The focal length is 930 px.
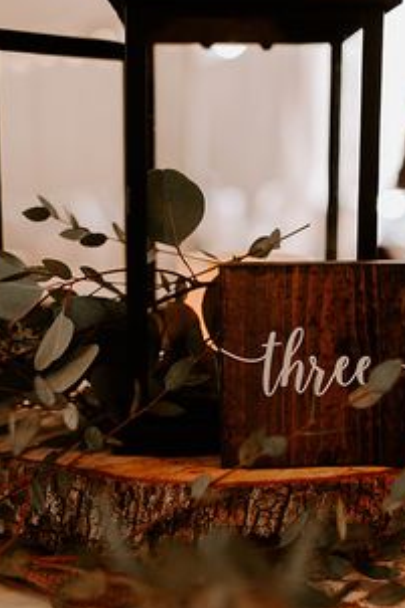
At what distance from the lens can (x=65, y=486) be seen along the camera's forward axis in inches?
21.8

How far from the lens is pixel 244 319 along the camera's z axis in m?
0.54

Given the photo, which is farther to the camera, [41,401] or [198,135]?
[198,135]

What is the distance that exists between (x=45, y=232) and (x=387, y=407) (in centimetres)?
436

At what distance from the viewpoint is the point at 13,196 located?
67 centimetres

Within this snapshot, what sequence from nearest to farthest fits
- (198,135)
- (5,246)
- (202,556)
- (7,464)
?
(202,556) < (7,464) < (5,246) < (198,135)

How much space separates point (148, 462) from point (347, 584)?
0.18 meters

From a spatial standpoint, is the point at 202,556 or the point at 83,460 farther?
the point at 83,460

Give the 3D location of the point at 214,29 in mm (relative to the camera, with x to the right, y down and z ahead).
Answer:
(9, -192, 650)

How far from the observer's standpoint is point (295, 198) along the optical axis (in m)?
4.90

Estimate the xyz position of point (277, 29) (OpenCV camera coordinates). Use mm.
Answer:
(52, -192, 645)

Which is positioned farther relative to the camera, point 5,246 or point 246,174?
point 246,174

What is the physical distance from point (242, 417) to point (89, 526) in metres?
0.11

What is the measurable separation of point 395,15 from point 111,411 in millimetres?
5131

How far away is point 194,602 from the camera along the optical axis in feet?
0.98

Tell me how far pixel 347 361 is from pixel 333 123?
23 cm

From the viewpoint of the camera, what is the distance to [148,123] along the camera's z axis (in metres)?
0.61

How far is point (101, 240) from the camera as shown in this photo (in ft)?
1.88

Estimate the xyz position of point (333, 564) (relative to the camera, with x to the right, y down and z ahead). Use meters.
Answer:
(0.06, 0.13, 0.46)

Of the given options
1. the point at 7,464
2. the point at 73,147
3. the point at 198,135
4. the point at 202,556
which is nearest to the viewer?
the point at 202,556

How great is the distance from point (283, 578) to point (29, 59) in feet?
1.62

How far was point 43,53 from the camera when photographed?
63 centimetres

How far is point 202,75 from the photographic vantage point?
221 inches
